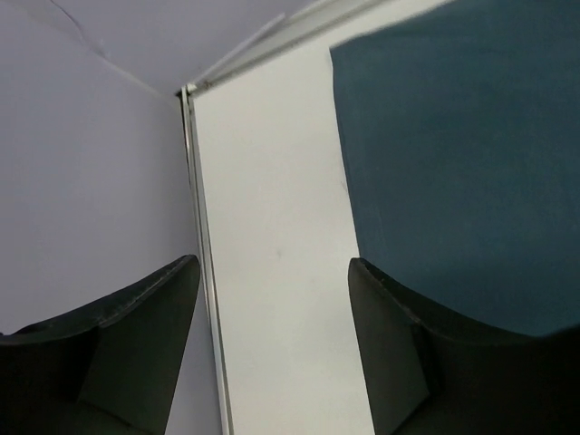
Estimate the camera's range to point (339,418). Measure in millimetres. ~362 mm
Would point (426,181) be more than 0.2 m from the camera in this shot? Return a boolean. true
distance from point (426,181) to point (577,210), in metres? ~0.121 m
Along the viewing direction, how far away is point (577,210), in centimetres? ~28.6 cm
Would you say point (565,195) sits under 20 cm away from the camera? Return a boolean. false
